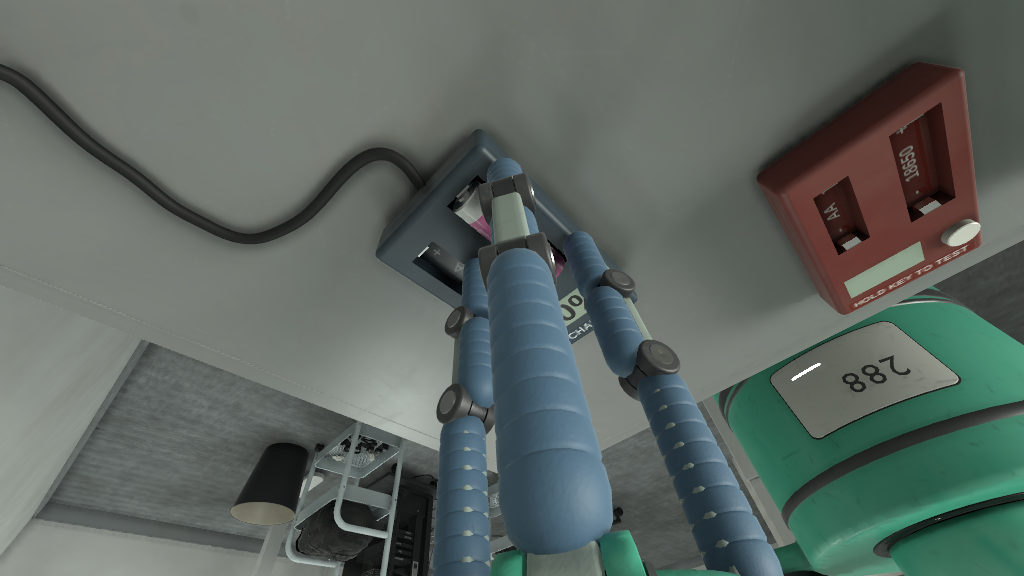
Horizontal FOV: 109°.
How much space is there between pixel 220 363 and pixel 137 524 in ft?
9.878

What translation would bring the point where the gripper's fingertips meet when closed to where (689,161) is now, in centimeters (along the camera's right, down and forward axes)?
(9.2, -5.0, 2.9)

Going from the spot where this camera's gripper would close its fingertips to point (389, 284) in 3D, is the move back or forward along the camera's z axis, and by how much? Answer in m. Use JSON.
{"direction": "forward", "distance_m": 0.064}

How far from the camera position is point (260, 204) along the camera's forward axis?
0.651 ft

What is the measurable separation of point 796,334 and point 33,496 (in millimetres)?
2475

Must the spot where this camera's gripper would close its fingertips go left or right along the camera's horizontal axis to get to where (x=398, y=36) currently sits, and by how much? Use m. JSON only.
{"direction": "left", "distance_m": 0.053}

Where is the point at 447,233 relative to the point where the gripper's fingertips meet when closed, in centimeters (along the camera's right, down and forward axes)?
(-3.7, -0.7, 1.0)

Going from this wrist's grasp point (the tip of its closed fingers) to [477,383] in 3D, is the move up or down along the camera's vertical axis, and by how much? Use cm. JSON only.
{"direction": "down", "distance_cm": 5.4}

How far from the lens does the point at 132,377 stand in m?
1.434

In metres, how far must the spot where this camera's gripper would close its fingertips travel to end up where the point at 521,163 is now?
0.051

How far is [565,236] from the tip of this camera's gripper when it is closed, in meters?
0.029

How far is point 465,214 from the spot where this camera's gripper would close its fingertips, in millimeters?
30

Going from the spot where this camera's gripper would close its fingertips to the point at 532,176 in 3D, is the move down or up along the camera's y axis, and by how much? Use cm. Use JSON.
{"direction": "up", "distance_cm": 4.1}

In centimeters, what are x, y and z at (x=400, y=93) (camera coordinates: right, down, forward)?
(-5.1, -9.0, 17.1)

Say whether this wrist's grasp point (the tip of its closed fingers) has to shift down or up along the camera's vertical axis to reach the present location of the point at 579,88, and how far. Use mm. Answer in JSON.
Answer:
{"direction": "up", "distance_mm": 75}

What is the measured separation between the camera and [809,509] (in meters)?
0.429

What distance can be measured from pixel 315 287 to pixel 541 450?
227 millimetres

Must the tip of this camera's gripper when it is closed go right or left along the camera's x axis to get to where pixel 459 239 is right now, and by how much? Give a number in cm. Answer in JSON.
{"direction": "left", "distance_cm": 3.2}

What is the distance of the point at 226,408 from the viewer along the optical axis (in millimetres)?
1602

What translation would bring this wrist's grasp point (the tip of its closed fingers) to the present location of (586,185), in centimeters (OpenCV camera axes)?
(3.6, -3.8, 3.2)
